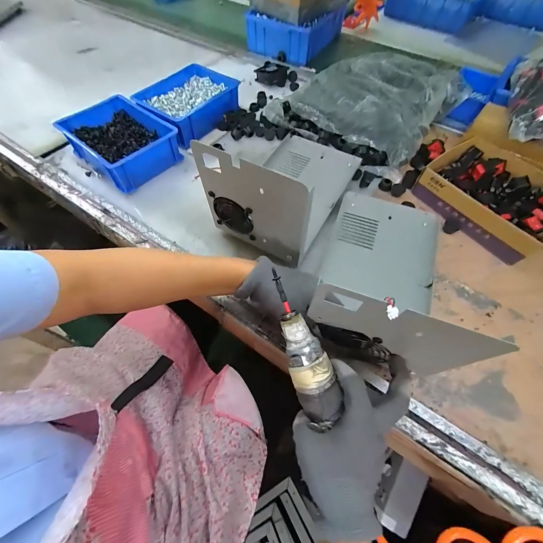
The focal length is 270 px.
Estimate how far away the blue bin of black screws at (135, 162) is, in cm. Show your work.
Endpoints: (53, 123), (182, 157)
Actual span ≈ 26.3 cm
Apparent span = √((182 - 53)² + (157 - 123)²) = 133 px
Depth = focal length × actual span / apparent span = 270 × 26.3 / 133 = 53.4 cm
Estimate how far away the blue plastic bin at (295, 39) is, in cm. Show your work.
Endpoints: (246, 34), (341, 29)
Actual span ≈ 28.4 cm
Apparent span = √((341 - 246)² + (34 - 29)²) = 95 px
Depth = focal length × actual span / apparent span = 270 × 28.4 / 95 = 80.7 cm
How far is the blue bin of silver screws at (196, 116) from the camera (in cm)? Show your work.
Endpoints: (177, 139), (239, 81)
Actual span ≈ 19.1 cm
Apparent span = √((239 - 177)² + (139 - 81)²) = 85 px
Depth = focal length × actual span / apparent span = 270 × 19.1 / 85 = 60.7 cm
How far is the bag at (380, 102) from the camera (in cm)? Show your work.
Endpoints: (265, 115), (470, 92)
Actual span ≈ 45.3 cm
Apparent span = √((470 - 265)² + (115 - 92)²) = 206 px
Depth = focal length × actual span / apparent span = 270 × 45.3 / 206 = 59.4 cm
